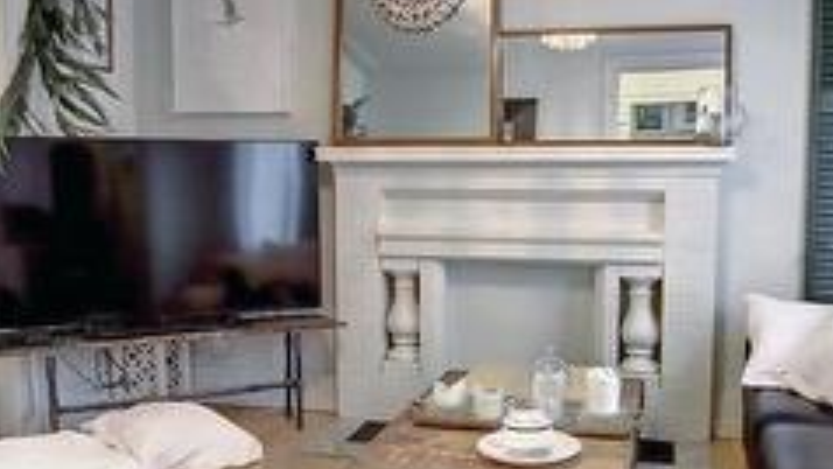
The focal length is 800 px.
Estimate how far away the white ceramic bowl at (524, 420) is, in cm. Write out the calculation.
Edge pixels: (501, 421), (554, 422)
Real size ≈ 15.3 cm
Apparent size = √((554 - 501)² + (422 - 421)²) = 53 px
Distance = focal length · real size / apparent size = 800 · 15.3 / 53 = 230.9 cm
